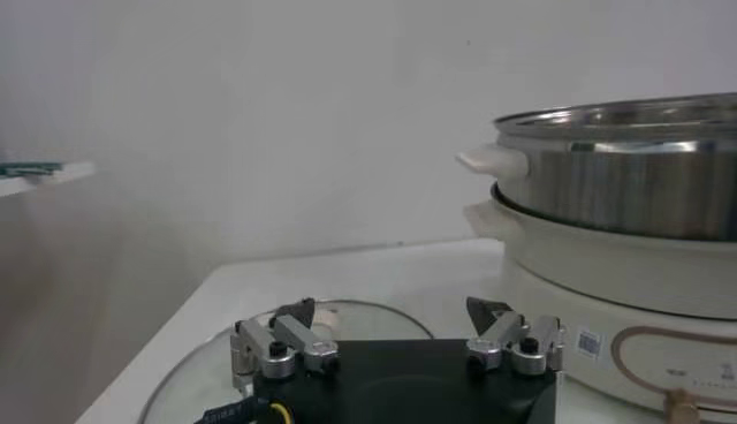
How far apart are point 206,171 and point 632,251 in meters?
0.601

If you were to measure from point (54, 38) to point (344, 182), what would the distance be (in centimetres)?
49.3

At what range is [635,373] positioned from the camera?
0.276 meters

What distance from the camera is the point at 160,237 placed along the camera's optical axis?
0.666 m

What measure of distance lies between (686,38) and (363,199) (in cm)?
57.2

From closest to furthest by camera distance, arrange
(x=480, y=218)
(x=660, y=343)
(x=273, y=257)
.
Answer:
(x=660, y=343) < (x=480, y=218) < (x=273, y=257)

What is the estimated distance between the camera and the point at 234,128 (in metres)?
0.615

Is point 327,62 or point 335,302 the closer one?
point 335,302

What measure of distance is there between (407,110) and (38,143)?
1.994ft

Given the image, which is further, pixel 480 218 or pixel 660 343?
pixel 480 218

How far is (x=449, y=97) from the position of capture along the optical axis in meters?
0.608

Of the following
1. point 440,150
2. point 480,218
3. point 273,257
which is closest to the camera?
point 480,218

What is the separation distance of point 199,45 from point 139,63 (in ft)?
0.328

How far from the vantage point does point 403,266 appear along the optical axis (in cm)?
59.2

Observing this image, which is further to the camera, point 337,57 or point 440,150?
point 440,150

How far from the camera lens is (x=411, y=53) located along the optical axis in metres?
0.588

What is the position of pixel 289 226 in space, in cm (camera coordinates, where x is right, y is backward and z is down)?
(-14.5, -66.4, 1.9)

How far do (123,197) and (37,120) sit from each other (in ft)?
0.566

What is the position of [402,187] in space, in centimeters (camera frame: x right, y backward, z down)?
(5.2, -64.8, -4.8)

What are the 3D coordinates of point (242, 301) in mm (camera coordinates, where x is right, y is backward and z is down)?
(-185, -537, 121)

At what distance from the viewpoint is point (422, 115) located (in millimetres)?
615

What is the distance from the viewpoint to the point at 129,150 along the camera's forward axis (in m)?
0.622

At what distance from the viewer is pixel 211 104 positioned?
1.981 feet
